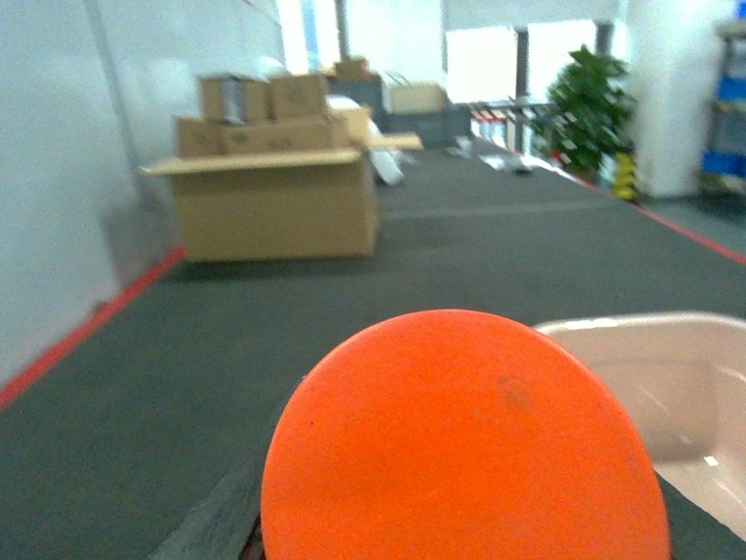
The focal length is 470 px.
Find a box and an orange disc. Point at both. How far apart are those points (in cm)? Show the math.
Box: pixel (298, 96), depth ~ 104.4 cm
Orange disc: pixel (447, 434), depth ~ 6.3 cm
Offset across the image ~ 49.3 cm
Depth offset = 104.4 - 6.3 = 98.1 cm
Straight-line distance = sqrt(offset across the image**2 + depth offset**2) = sqrt(49.3**2 + 98.1**2) = 109.8 cm
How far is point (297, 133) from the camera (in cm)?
105.3
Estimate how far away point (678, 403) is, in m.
0.454
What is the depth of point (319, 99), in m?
1.027
